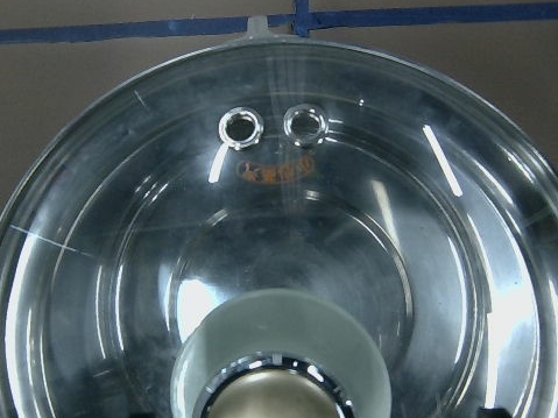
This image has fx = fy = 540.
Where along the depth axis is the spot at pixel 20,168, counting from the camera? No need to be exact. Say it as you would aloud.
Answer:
thirteen inches
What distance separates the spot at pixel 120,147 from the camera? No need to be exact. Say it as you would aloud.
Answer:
eight inches
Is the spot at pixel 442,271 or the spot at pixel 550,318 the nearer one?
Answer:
the spot at pixel 550,318
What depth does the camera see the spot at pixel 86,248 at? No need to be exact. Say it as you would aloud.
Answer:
nine inches
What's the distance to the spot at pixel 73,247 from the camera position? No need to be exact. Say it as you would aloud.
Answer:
nine inches
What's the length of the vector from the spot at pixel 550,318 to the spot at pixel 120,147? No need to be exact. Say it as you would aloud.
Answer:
seven inches
